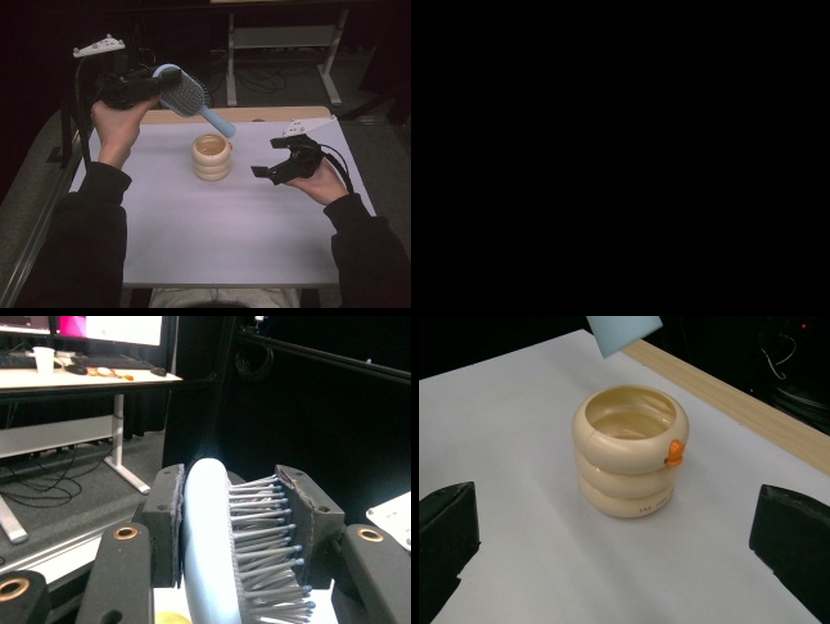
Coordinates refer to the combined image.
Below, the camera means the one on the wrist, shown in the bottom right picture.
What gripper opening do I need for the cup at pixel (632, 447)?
A grasp on the cup at pixel (632, 447) requires a jaw opening of about 88 mm.
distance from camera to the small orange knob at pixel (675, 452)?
The depth of the small orange knob at pixel (675, 452) is 218 mm.
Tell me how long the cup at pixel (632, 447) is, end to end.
The physical length of the cup at pixel (632, 447) comes to roughly 126 mm.
